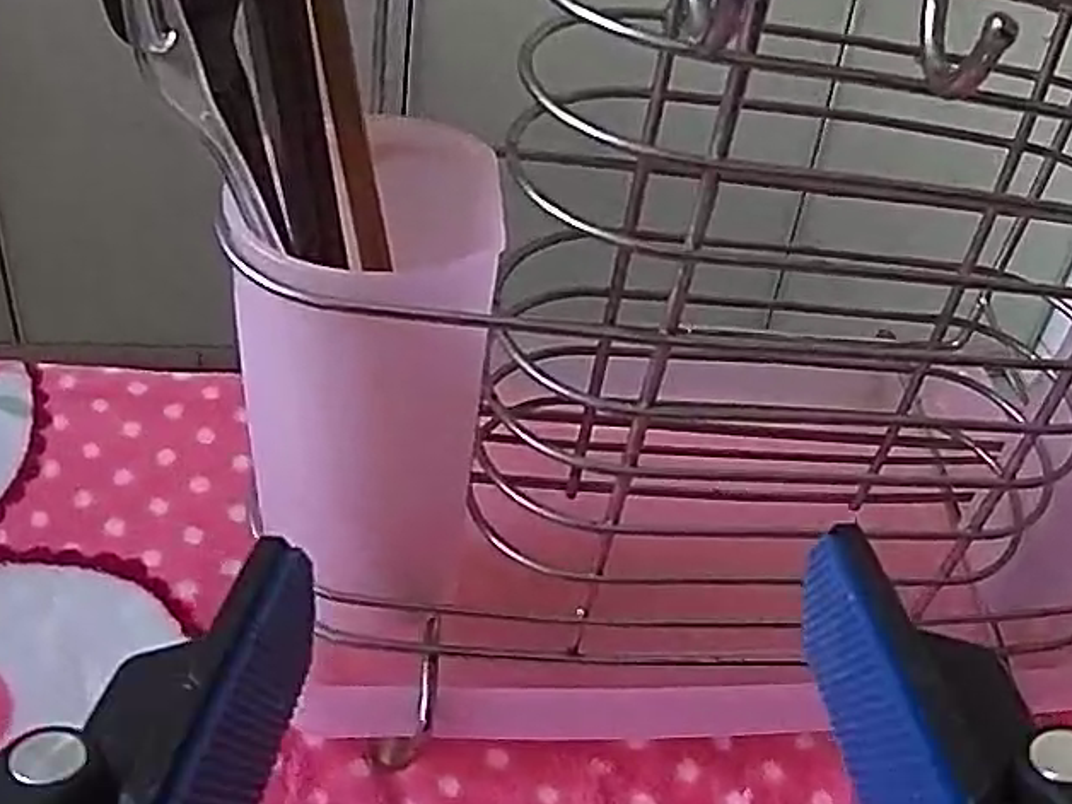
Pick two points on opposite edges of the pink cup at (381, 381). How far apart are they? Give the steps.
Actual size ≈ 5.3 cm
Edge pixels: (245, 396), (484, 370)
Apparent size = sqrt((484 - 245)^2 + (396 - 370)^2) = 240 px
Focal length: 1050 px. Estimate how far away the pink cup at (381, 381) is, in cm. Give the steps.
Depth = focal length * actual size / apparent size = 1050 * 5.3 / 240 = 23.2 cm
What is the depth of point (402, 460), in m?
0.23
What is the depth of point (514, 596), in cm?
28.6
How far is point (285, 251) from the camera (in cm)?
21.6
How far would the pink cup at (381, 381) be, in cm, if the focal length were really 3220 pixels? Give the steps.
Depth = focal length * actual size / apparent size = 3220 * 5.3 / 240 = 71.1 cm
